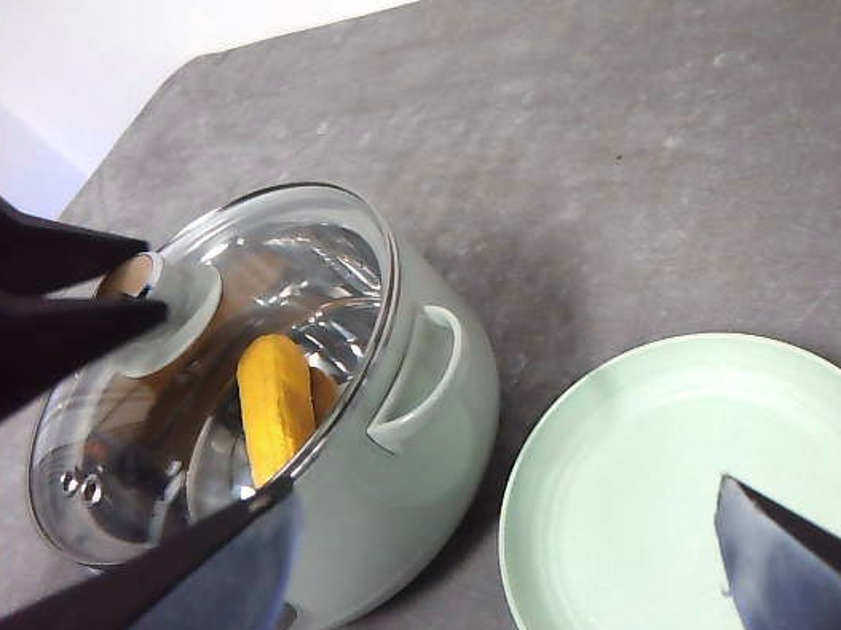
Along the gripper's pointing direction, would the plate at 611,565 lie beyond a 9 cm advance?
Yep

hmm, the lid at 139,453... left of my hand or right?
Left

tcp to the corn at 275,385 along the approach axis, how far
(Unit: centimetres)
Approximately 28.0 cm

If we only count the gripper's forward direction, how far is the lid at 139,453 from the fingertips? (Unit: centimetres)
Approximately 28.3 cm

Which side of the fingers is the corn at 275,385 on, and how far over? (Unit: centimetres)
Left: 13.9 cm

How far the fingers are from the handle at 391,433? (Unit: centimetres)
Approximately 20.3 cm

